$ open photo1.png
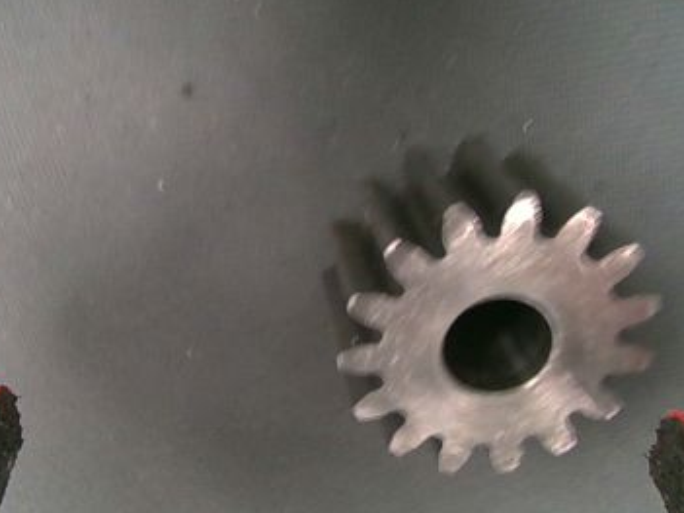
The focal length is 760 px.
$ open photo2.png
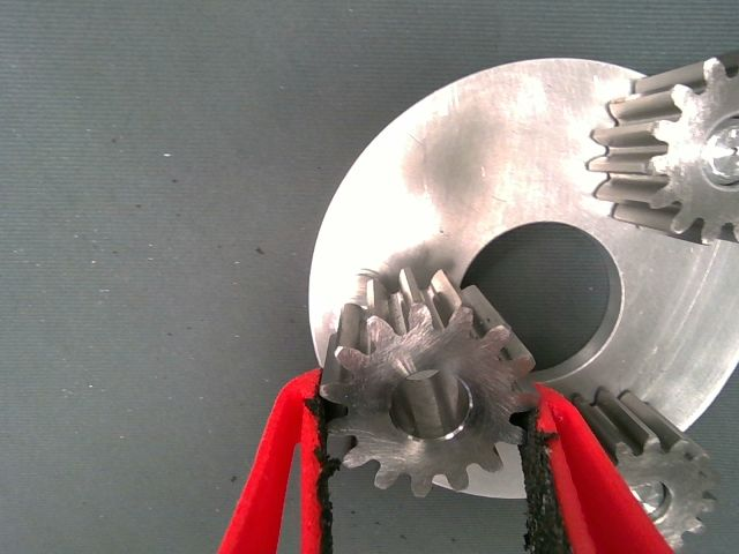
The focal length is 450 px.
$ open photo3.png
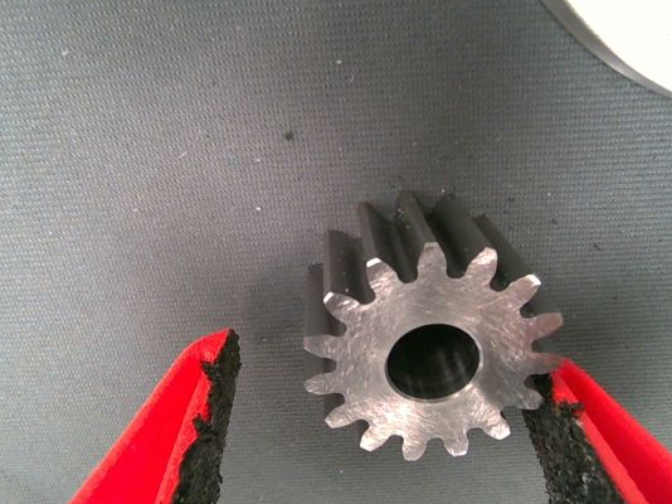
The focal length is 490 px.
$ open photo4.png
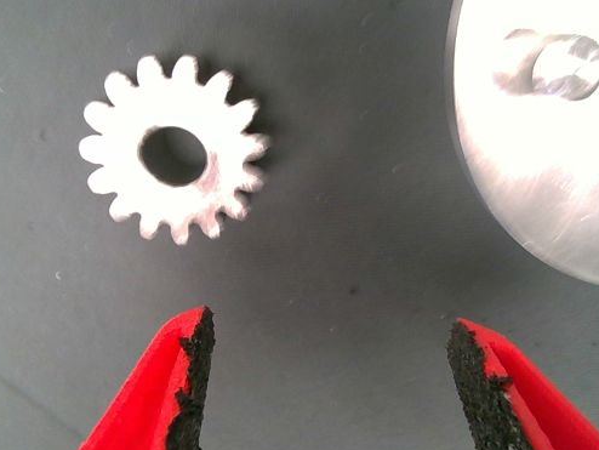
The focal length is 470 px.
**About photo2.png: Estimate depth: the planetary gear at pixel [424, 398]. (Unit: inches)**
approx. 3.6 in

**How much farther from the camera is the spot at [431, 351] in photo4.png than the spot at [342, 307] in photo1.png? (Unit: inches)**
1.2 in

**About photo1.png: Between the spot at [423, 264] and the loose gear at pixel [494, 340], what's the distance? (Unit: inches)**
approx. 0.8 in

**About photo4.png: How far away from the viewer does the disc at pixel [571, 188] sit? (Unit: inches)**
approx. 4.9 in

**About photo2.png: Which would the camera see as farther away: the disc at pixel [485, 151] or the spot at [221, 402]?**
the spot at [221, 402]

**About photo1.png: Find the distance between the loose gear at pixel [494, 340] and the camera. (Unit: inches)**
approx. 4.3 in

